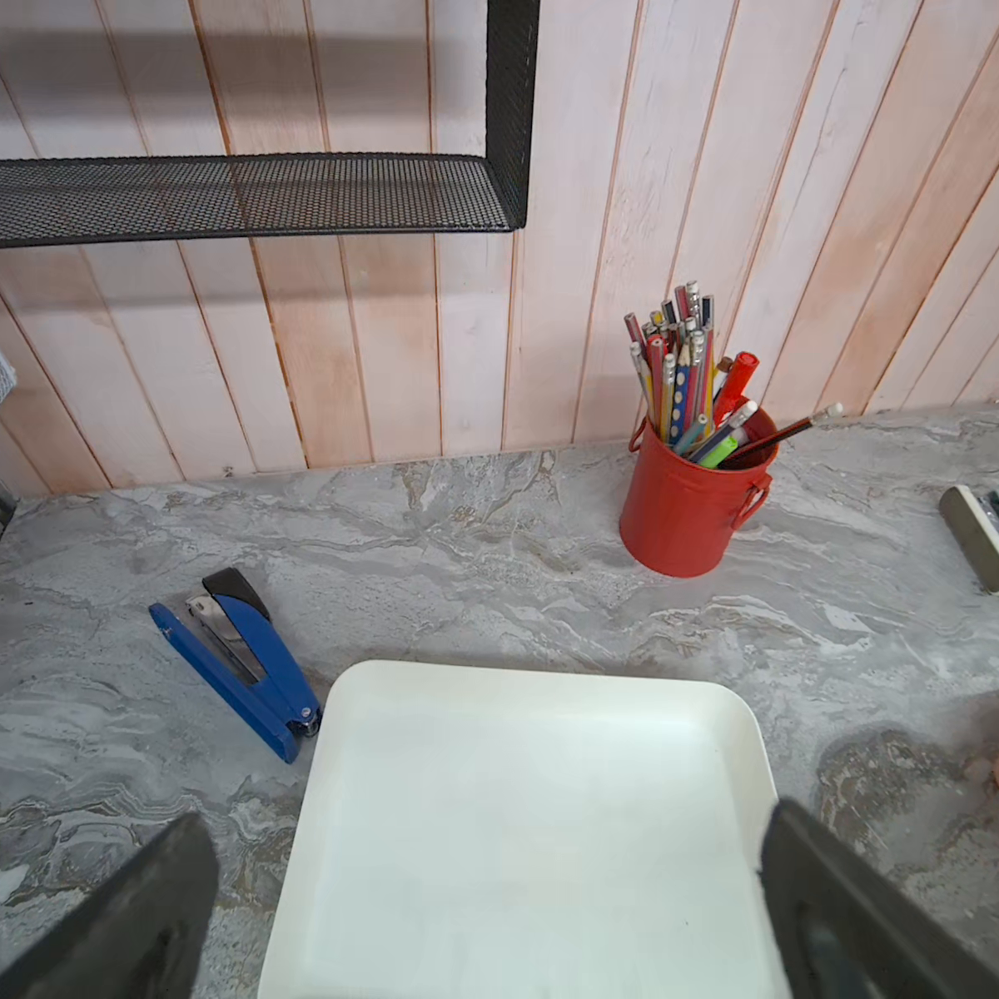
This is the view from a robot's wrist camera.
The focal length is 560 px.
Query: Is the blue stapler near (239, 665) located on the left relative to the gripper in this image?
Result: Yes
Query: What distance along the pointing axis separates the jaws from the blue stapler near (239, 665)?
Result: 9.2 in
